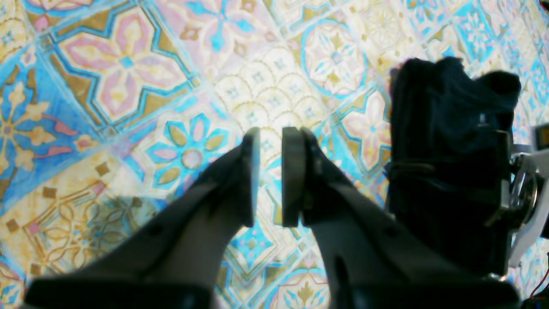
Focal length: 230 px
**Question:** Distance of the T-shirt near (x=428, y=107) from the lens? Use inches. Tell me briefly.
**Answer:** 10.8 inches.

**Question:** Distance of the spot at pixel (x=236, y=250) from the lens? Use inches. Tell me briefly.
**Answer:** 7.9 inches.

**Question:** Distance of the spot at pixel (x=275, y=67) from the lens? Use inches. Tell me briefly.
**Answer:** 8.9 inches.

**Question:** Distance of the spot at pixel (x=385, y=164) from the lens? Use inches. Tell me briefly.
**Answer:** 10.7 inches.

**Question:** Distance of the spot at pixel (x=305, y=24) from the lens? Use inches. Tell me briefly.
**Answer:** 9.6 inches.

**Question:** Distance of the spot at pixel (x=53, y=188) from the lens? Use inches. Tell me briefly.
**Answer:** 6.2 inches.

